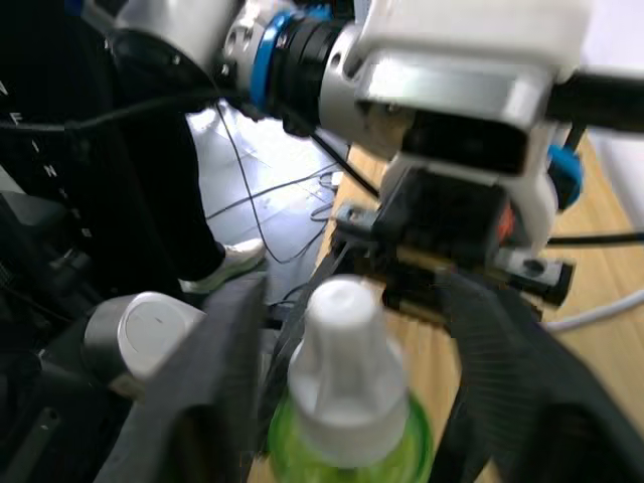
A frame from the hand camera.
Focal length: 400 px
> Which is further into the scene, the spot at pixel (561, 18) or the spot at pixel (609, 347)?
the spot at pixel (609, 347)
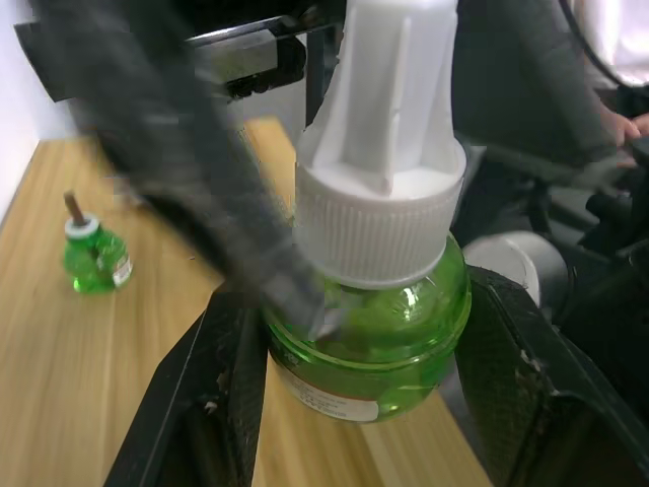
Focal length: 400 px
> Which is further into the scene, the spot at pixel (52, 445) or the spot at pixel (294, 366)?
the spot at pixel (52, 445)
